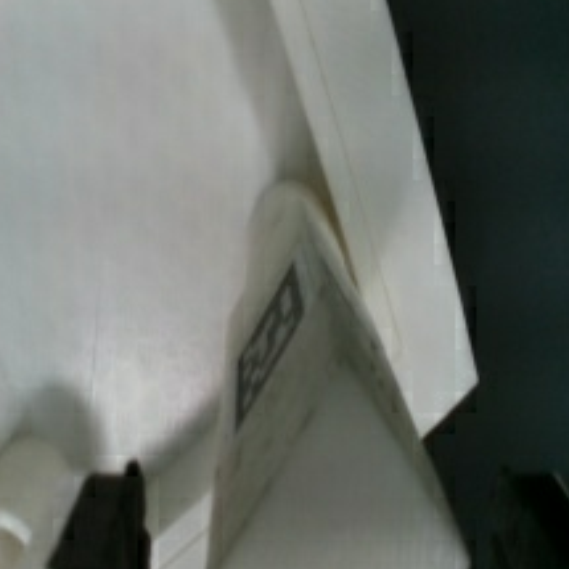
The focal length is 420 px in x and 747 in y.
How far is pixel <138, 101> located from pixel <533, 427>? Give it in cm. About 17.4 centimetres.
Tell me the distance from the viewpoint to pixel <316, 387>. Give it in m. About 0.066 metres.
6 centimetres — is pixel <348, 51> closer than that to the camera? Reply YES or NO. NO.
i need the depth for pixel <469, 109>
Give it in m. About 0.151 metres.
